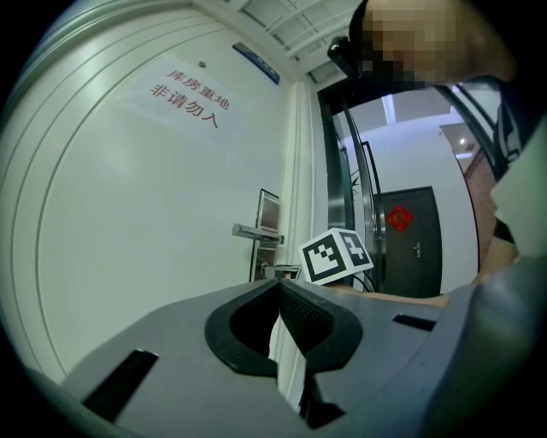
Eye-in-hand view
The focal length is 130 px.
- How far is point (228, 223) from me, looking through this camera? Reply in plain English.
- Looks like 10 inches.
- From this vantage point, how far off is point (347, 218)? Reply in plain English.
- It's roughly 22 inches from the lens.
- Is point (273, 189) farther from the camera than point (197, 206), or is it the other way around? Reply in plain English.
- Point (273, 189).
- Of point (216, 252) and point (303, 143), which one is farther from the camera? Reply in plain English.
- I'd go with point (303, 143).
